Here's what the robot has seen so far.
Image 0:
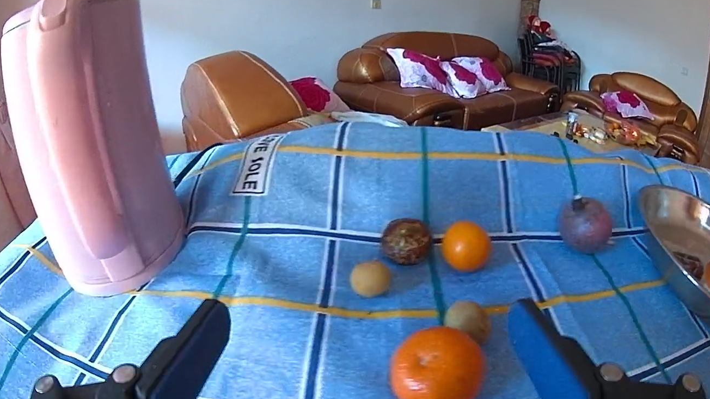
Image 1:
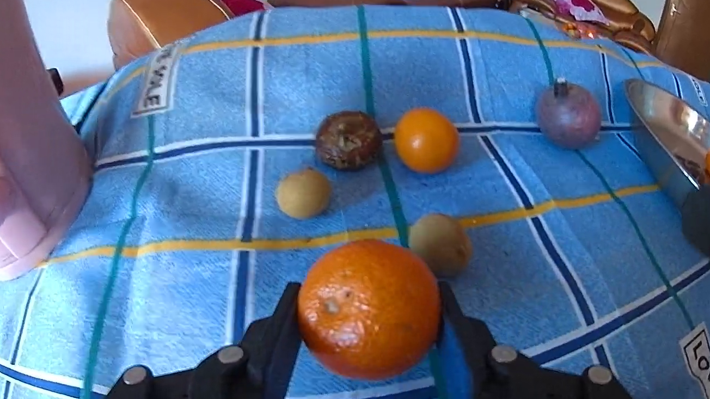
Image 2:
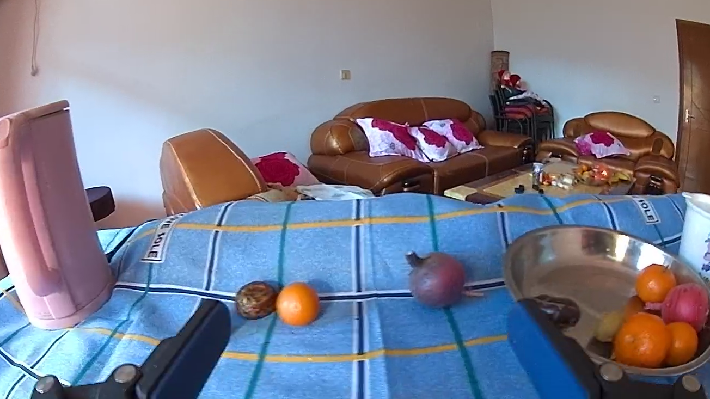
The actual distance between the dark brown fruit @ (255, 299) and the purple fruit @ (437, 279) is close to 15.9 cm.
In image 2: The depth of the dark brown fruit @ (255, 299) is 27.7 cm.
